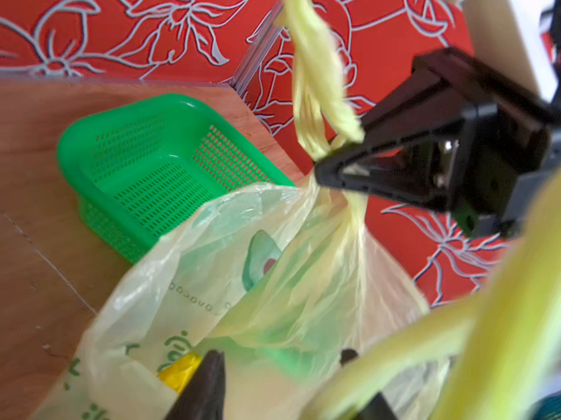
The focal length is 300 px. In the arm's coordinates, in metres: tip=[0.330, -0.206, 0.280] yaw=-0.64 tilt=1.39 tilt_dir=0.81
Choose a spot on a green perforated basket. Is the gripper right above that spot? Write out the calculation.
Green perforated basket: at (152, 157)
Going straight down, the gripper lands: below the picture
Error right in the picture ≈ -0.084 m
Error up in the picture ≈ 0.350 m
Picture right, in the arm's axes = (cos(yaw), sin(yaw)) = (cos(-0.64), sin(-0.64)) = (0.802, -0.597)
Picture up, in the arm's axes = (-sin(yaw), cos(yaw)) = (0.597, 0.802)
Move = error right × picture right + error up × picture up = -0.084 × (0.802, -0.597) + 0.350 × (0.597, 0.802) = (0.142, 0.331) m
New position = tip + move = (0.330, -0.206) + (0.142, 0.331) = (0.472, 0.125) m
Distance to move = √(0.142² + 0.331²) = 0.360 m
Lined up (within 0.02 m)? 0.360 ≥ 0.02, so no
